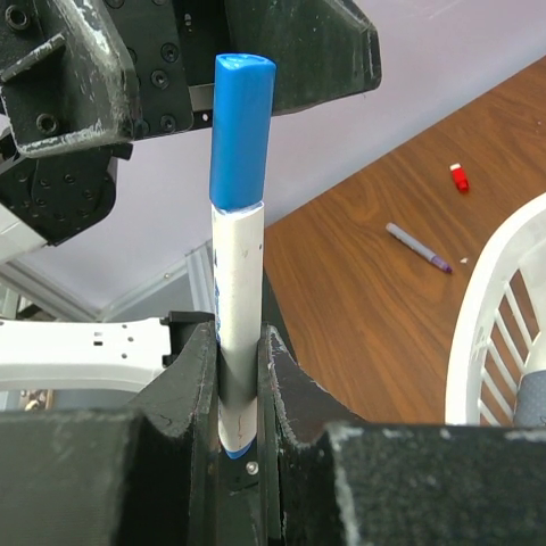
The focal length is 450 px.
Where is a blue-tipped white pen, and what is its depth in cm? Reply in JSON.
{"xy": [242, 76], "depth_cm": 8.4}
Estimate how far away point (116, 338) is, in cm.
41.3
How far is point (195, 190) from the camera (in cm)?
66.6
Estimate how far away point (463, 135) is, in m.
0.58
